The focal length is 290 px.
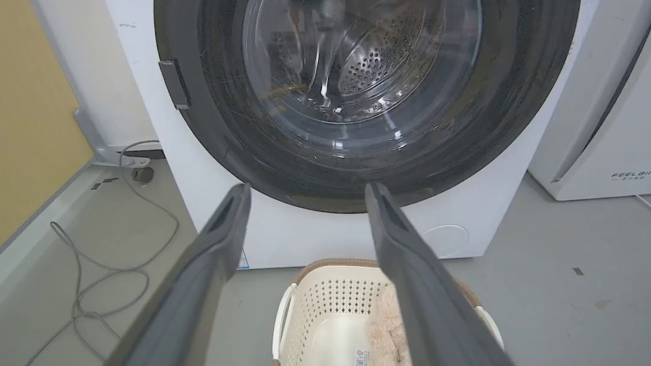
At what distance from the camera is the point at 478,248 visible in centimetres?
65.3

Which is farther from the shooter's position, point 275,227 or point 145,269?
point 145,269

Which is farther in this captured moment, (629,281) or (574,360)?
(629,281)

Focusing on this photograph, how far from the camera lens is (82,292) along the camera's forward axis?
0.66 metres

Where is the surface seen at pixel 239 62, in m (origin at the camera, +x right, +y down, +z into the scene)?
(-0.114, -0.158, 0.375)

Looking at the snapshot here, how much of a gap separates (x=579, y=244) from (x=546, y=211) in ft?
0.39

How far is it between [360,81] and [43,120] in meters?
0.92

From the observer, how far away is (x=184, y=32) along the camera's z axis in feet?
1.05

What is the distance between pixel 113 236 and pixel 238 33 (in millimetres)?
743

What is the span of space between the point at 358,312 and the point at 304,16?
20.76 inches

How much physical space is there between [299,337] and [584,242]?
0.73 m

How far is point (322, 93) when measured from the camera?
45.1 centimetres

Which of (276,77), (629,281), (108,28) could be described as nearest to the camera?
(276,77)

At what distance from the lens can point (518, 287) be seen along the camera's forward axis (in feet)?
2.11

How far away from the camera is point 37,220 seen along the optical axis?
784mm

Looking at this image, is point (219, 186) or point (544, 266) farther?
point (544, 266)

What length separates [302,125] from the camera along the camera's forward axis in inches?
18.41

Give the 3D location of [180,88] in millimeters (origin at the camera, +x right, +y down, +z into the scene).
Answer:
(-181, -118, 351)

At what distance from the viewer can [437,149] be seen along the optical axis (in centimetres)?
42.9

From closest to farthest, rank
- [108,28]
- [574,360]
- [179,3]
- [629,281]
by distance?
[179,3] → [574,360] → [629,281] → [108,28]

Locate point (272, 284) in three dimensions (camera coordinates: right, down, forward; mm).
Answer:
(-121, 229, 658)

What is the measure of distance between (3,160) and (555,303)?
133.3 centimetres

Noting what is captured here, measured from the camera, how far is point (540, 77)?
14.03 inches
